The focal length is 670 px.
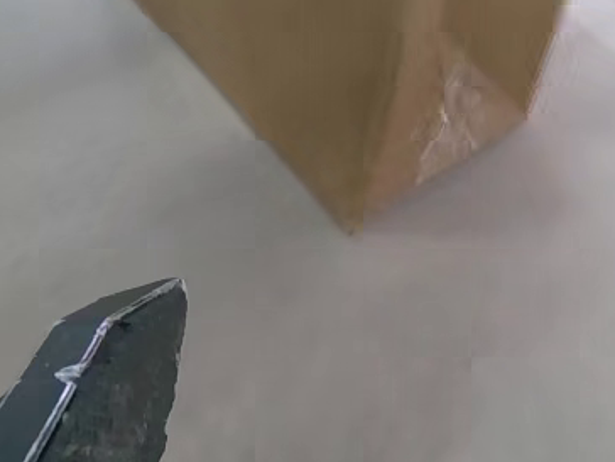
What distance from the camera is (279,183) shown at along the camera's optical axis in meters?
0.208

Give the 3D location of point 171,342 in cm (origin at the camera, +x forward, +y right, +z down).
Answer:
(9.6, -1.9, 1.6)

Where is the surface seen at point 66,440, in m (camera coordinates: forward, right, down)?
(0.065, -0.023, 0.020)

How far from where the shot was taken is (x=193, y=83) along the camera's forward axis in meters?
0.234

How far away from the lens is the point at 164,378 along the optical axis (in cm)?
9.3

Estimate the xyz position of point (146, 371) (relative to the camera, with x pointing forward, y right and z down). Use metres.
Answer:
(0.085, -0.020, 0.018)

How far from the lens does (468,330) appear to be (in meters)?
0.174

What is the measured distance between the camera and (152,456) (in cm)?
8.6

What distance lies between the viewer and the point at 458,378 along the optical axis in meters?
0.165

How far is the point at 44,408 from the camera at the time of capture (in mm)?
66

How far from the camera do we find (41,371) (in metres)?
0.071

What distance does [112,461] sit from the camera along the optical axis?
74mm
